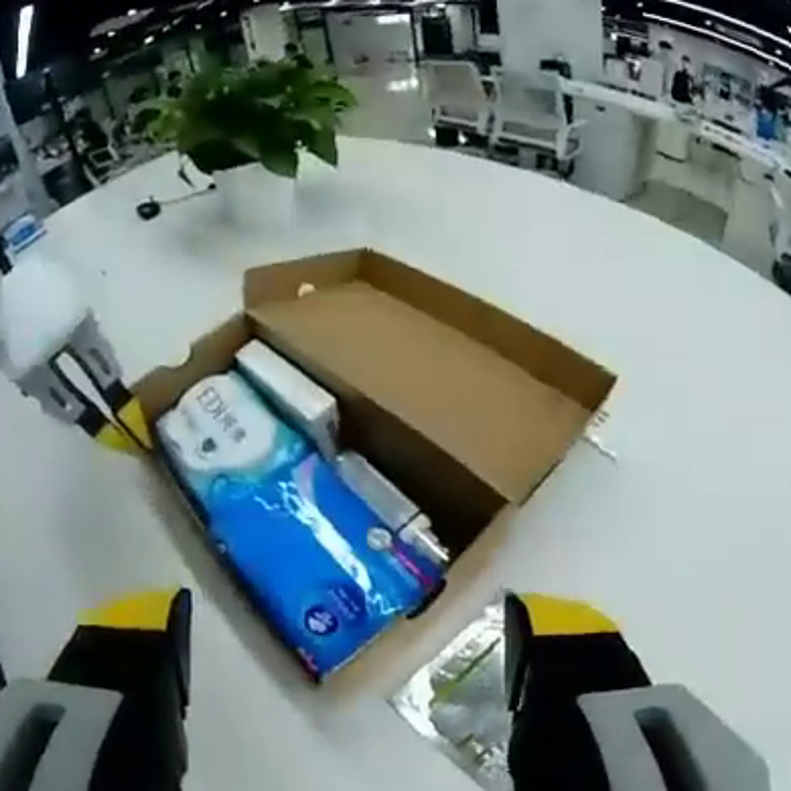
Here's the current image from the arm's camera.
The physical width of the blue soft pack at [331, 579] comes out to 93 mm.
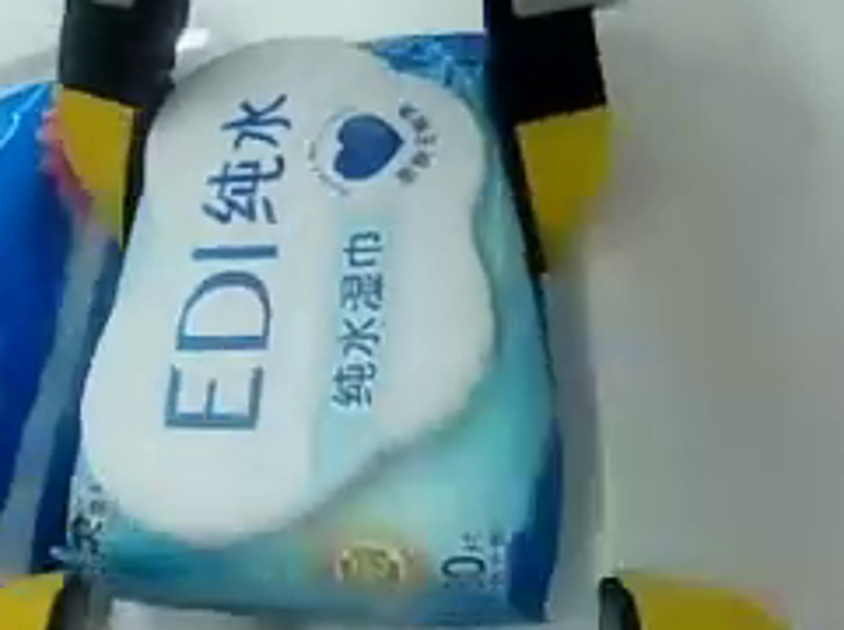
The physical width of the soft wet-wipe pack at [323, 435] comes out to 81 mm.
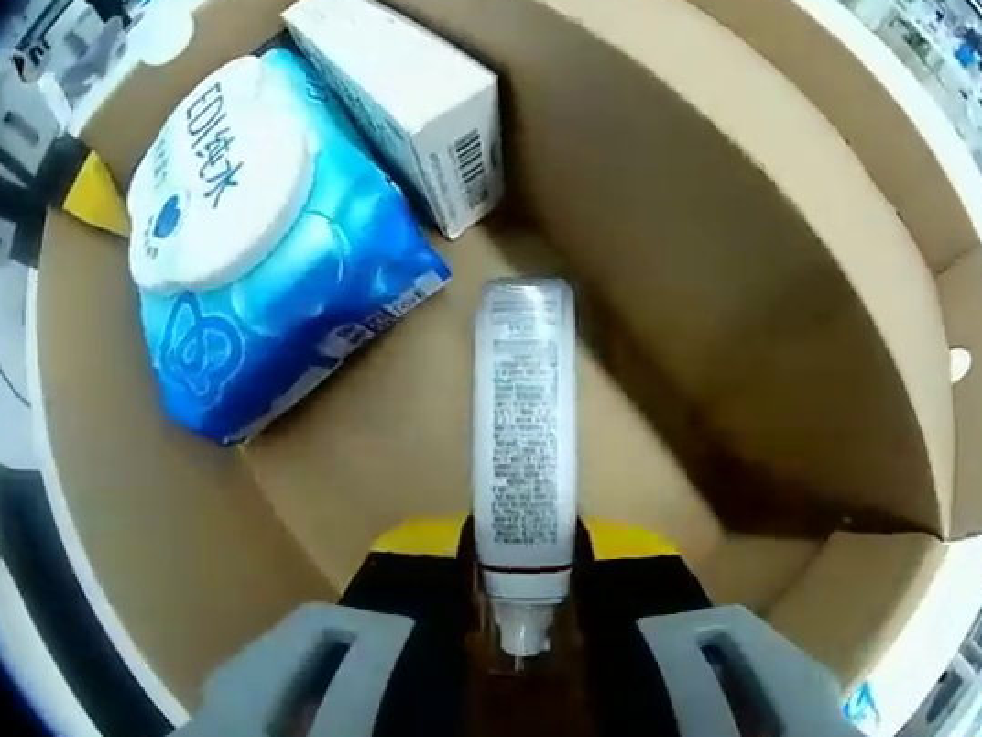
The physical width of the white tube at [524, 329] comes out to 27 mm.
